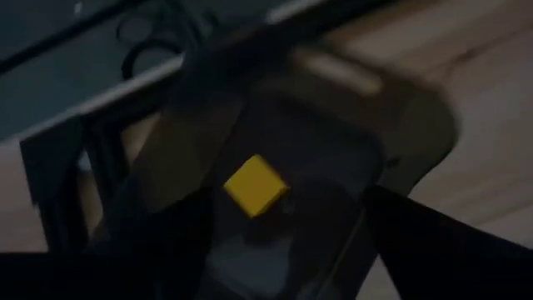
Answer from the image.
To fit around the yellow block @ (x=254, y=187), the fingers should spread 3cm.
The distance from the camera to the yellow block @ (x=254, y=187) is 18cm.
